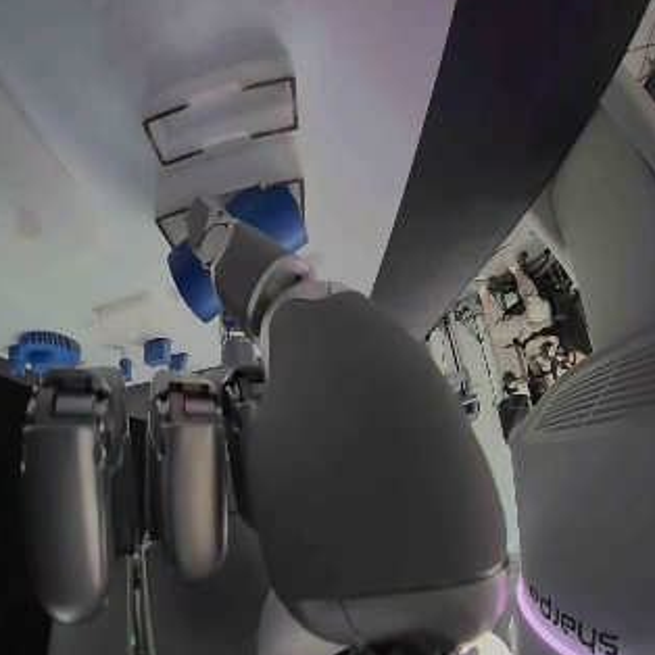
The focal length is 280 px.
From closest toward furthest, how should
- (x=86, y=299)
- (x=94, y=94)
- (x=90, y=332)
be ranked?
(x=94, y=94) → (x=86, y=299) → (x=90, y=332)

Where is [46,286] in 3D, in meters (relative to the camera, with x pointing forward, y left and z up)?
(0.127, 0.186, 0.025)

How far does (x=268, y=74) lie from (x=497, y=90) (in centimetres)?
12.0

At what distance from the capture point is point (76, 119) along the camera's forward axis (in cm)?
7.0

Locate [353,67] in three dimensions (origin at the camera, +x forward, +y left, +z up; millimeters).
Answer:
(96, -13, 83)

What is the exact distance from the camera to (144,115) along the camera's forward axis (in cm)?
7.7

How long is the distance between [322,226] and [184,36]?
0.380ft

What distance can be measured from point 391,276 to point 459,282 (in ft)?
0.341

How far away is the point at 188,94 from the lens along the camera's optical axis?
78 mm

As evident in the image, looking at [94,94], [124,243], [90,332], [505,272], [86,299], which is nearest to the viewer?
[94,94]

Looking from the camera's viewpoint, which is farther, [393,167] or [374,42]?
[393,167]

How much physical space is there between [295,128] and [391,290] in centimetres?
20.1

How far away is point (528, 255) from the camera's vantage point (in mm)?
1903

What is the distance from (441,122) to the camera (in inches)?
5.08

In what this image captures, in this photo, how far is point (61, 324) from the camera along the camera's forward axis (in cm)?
16.4

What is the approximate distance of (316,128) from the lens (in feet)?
0.379

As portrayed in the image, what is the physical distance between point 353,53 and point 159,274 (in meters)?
0.152

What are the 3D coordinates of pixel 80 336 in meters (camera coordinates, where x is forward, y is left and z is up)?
(0.186, 0.217, -0.004)

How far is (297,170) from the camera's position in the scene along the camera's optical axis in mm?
110

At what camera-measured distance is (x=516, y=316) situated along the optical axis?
82.46 inches

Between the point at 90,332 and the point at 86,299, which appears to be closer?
the point at 86,299

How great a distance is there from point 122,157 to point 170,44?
48 millimetres

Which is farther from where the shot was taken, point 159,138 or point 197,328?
point 197,328
